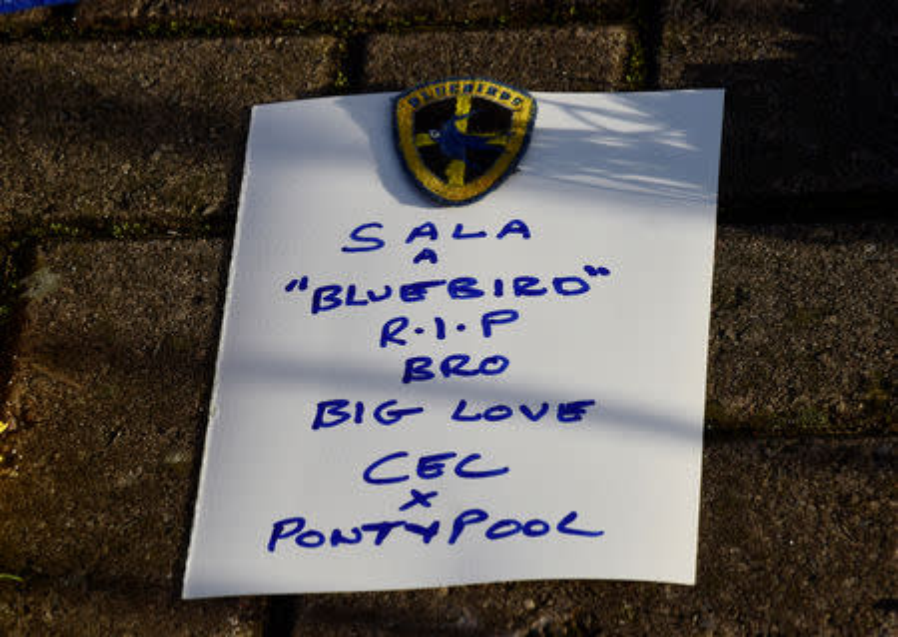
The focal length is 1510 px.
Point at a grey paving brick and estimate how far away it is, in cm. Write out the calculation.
Location: (503, 58)
Edge pixels: (366, 58), (625, 56)
Apparent span = sqrt((625 - 366)**2 + (58 - 56)**2) = 259 px
Actual span ~ 11.9 cm
Distance from the camera = focal length * actual span / apparent span = 1510 * 11.9 / 259 = 69.4 cm
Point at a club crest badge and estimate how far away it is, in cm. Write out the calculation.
Location: (461, 136)
Edge pixels: (400, 154), (535, 112)
Apparent span = sqrt((535 - 400)**2 + (154 - 112)**2) = 141 px
Actual span ~ 6.3 cm
Distance from the camera = focal length * actual span / apparent span = 1510 * 6.3 / 141 = 67.5 cm
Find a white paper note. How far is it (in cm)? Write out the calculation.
Location: (463, 358)
Edge pixels: (192, 538), (715, 190)
Apparent span = sqrt((715 - 192)**2 + (538 - 190)**2) = 628 px
Actual span ~ 26.6 cm
Distance from the camera = focal length * actual span / apparent span = 1510 * 26.6 / 628 = 64.0 cm
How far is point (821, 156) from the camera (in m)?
0.65
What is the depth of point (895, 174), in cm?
64.3
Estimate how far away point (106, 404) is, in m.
0.65
